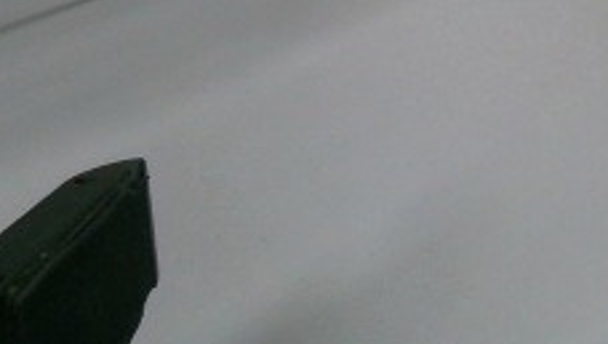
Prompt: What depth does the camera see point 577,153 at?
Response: 0.176 m

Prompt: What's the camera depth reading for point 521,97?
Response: 0.190 m

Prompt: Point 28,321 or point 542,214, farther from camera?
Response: point 542,214

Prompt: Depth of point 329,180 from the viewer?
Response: 0.168 m

